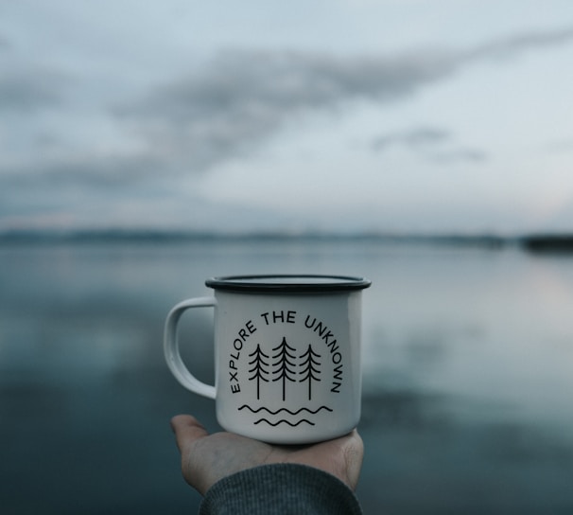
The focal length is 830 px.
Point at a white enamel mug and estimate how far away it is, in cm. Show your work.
Pixel: (281, 356)
Opposite edges: (167, 318), (360, 381)
Size in pixels = √((360 − 167)² + (381 − 318)²) = 203 px
Physical size ≈ 10.8 cm
Distance = focal length × physical size ÷ size in pixels = 830 × 10.8 ÷ 203 = 44.2 cm
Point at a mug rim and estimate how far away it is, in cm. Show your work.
Pixel: (288, 283)
Opposite edges: (205, 283), (370, 283)
Size in pixels = 370 − 205 = 165 px
Physical size ≈ 9.0 cm
Distance = focal length × physical size ÷ size in pixels = 830 × 9.0 ÷ 165 = 45.3 cm
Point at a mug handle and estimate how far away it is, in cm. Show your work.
Pixel: (174, 346)
Opposite edges: (181, 302), (187, 389)
Size in pixels = √((187 − 181)² + (389 − 302)²) = 87 px
Physical size ≈ 5.2 cm
Distance = focal length × physical size ÷ size in pixels = 830 × 5.2 ÷ 87 = 49.6 cm
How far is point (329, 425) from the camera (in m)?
0.446
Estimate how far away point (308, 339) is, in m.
0.435
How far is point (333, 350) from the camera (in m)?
0.441
